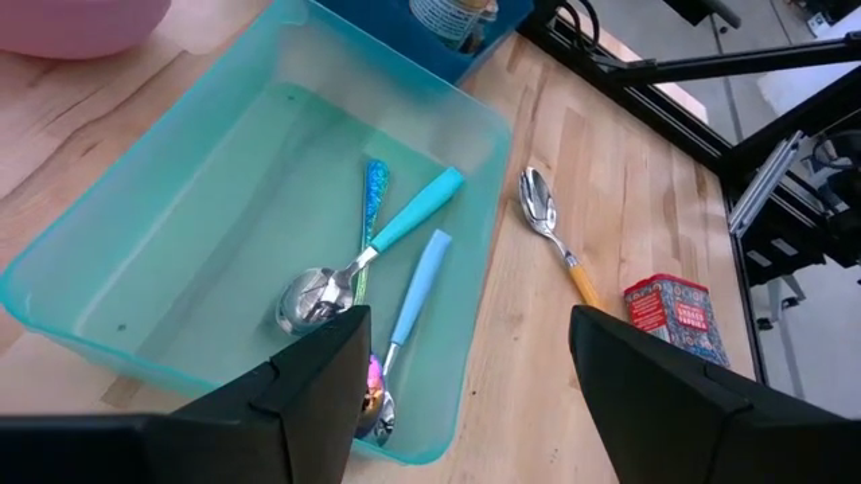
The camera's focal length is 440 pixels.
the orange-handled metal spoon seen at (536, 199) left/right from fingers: 0.079 meters to the right
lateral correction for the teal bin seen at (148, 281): Left
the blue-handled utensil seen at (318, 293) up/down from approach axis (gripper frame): 0.056 meters down
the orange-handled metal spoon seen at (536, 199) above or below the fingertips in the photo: Above
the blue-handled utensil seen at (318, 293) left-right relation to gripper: Left
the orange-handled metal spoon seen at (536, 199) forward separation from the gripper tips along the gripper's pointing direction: 0.282 meters
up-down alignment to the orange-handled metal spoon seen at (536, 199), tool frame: 0.038 meters down
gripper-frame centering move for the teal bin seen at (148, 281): 0.164 meters to the left / 0.042 meters down
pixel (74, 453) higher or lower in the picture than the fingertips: Lower
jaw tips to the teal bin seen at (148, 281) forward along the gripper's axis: 0.115 meters
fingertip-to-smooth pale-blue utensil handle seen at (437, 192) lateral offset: 0.008 meters to the left
